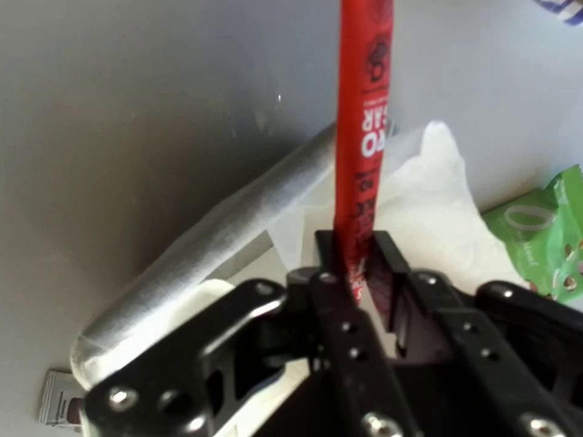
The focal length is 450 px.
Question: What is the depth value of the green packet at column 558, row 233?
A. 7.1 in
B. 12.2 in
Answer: B.

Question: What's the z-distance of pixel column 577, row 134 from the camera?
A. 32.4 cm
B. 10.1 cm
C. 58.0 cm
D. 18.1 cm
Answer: A.

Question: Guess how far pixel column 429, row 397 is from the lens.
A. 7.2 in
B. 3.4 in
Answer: B.

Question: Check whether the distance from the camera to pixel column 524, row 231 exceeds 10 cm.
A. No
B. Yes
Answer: B.

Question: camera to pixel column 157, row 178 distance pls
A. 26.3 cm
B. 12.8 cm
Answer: A.

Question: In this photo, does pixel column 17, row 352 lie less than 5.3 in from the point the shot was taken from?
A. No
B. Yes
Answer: A.

